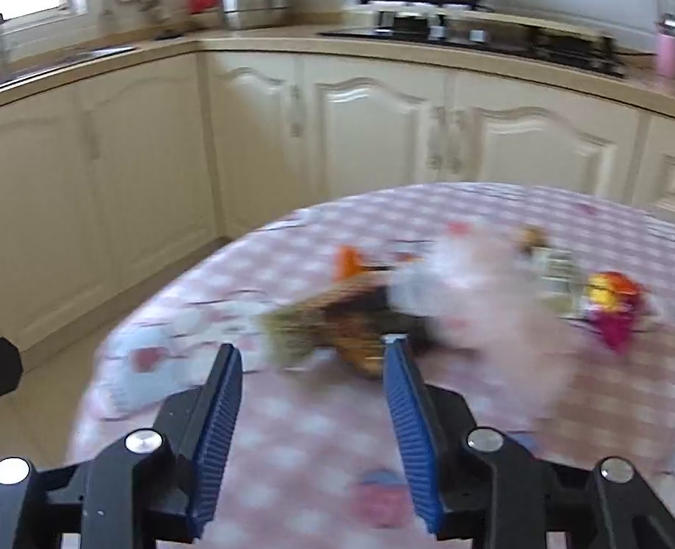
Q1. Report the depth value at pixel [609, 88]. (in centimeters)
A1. Around 66.9 cm.

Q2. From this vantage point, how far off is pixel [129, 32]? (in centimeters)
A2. Roughly 151.6 cm.

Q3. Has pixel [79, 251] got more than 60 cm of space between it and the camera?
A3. yes

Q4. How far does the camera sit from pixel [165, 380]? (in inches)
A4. I'd estimate 9.3 in.

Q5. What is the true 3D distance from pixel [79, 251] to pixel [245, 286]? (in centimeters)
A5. Straight line: 108.5 cm.

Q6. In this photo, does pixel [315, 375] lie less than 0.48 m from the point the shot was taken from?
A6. yes

